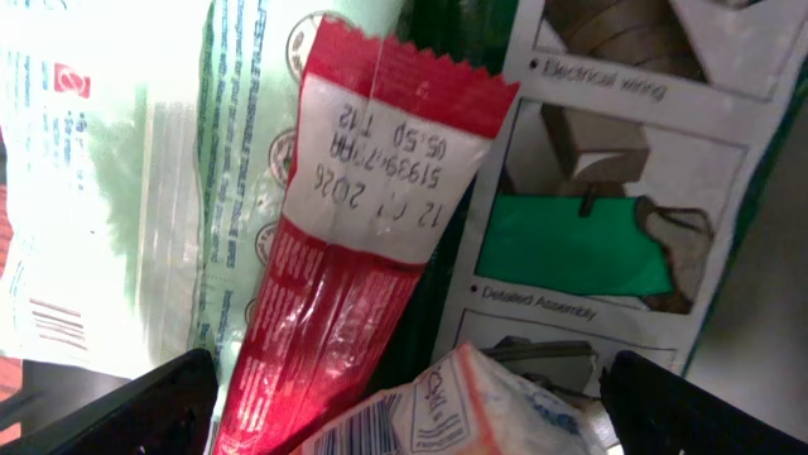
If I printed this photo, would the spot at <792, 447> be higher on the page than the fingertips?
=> No.
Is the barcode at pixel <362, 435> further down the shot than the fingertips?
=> Yes.
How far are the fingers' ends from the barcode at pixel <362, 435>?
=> 18 mm.
